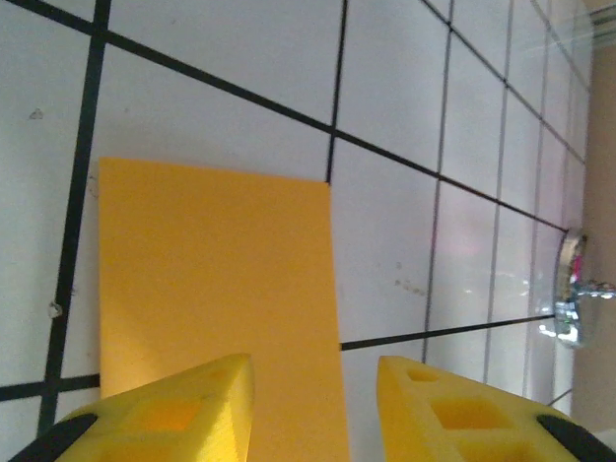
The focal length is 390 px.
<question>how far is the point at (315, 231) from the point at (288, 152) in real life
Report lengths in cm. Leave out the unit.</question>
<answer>3.7</answer>
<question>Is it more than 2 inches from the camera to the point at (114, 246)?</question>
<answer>yes</answer>
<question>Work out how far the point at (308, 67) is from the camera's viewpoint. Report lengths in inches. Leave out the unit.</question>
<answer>6.6</answer>
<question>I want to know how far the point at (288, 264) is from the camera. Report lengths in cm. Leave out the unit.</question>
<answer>16.3</answer>
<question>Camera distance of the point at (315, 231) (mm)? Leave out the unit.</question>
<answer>173</answer>
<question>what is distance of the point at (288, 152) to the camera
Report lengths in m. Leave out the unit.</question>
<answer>0.161</answer>
